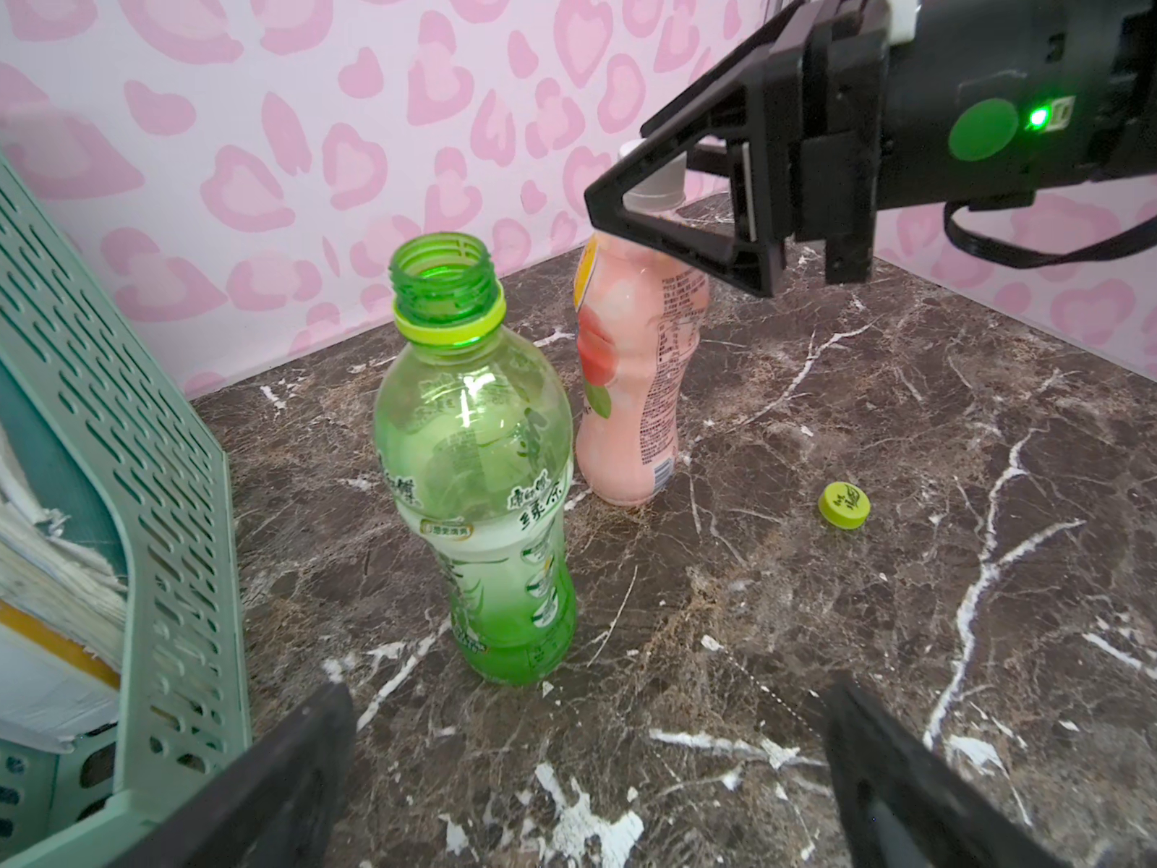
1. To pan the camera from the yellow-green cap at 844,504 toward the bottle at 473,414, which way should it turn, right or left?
left
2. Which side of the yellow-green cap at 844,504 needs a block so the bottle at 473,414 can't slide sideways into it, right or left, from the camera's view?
left
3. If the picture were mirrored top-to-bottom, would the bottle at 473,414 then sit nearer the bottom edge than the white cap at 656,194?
no
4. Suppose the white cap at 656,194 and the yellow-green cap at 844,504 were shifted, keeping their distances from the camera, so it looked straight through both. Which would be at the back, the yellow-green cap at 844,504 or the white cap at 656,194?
the yellow-green cap
